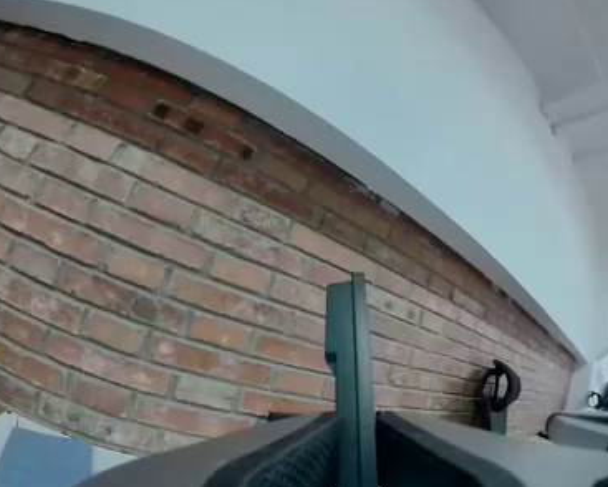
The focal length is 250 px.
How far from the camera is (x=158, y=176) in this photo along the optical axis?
1.458ft

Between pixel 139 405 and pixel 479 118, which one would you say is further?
pixel 479 118

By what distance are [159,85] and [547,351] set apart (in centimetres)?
209.4

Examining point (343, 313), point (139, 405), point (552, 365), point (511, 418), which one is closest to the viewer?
point (343, 313)

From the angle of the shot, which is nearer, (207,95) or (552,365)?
(207,95)

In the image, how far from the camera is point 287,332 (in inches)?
18.88

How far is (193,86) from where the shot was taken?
0.49 meters

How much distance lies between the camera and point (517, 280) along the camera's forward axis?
2.082 ft

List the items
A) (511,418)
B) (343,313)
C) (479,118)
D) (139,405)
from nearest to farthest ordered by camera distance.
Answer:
(343,313), (139,405), (479,118), (511,418)

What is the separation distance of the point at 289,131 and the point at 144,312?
16.60 inches

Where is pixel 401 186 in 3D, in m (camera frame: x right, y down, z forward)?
(0.204, -0.128, 0.506)

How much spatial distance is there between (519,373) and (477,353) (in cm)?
47.0

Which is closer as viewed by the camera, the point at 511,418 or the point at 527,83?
the point at 511,418

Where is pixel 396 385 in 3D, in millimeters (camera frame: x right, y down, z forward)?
(235, 370, 550)

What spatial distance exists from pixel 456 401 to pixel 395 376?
0.34 meters

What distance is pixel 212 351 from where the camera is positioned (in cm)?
42.2

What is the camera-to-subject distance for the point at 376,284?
0.58 meters

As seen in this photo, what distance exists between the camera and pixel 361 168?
20.01 inches

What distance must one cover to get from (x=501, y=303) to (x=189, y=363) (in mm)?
1080

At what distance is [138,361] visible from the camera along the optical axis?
372 mm

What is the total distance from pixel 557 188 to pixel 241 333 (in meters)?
1.73

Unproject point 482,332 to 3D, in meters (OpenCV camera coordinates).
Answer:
(0.652, 0.313, 0.723)

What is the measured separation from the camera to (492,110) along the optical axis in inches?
29.08
